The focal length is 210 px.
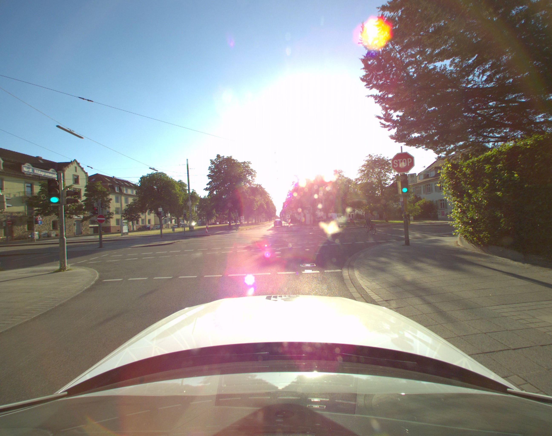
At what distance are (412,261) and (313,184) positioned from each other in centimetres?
2836

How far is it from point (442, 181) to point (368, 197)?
28984 mm

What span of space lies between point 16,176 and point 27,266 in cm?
4671

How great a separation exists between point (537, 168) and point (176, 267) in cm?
968

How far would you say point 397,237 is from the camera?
12.6 m

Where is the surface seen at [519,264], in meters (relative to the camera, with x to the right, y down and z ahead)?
(5.68, 1.11, 4.90)

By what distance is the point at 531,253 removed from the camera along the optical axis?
5.02m

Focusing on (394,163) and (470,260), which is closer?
(470,260)

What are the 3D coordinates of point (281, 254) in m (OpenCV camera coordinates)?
(0.06, 1.59, 8.89)

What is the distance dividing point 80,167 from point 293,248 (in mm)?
63559

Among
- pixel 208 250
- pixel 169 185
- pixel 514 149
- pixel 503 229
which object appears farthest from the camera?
pixel 169 185

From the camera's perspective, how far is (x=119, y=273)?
6.52 metres

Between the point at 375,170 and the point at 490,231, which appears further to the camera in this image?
the point at 375,170

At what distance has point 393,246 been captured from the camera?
8.91 metres

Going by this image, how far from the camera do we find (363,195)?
113 ft

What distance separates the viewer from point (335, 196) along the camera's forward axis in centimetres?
3487

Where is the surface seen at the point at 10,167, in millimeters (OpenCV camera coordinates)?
(-48438, -8793, 37081)

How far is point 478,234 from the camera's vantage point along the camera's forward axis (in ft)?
20.5

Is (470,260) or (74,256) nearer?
(470,260)

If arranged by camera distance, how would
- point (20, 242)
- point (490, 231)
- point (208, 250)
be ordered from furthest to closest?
1. point (20, 242)
2. point (208, 250)
3. point (490, 231)

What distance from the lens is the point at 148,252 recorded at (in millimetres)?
11271

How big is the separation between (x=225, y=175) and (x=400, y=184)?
30260 mm

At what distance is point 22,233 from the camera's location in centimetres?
3775
